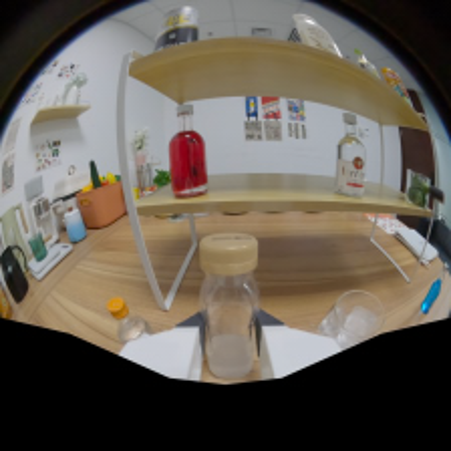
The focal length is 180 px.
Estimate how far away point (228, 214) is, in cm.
59.4
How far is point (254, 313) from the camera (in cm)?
10.4
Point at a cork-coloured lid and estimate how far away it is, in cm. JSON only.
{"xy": [220, 254], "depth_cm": 9.2}
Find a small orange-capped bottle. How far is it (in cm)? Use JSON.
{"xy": [129, 327], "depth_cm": 12.2}
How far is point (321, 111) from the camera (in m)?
1.502
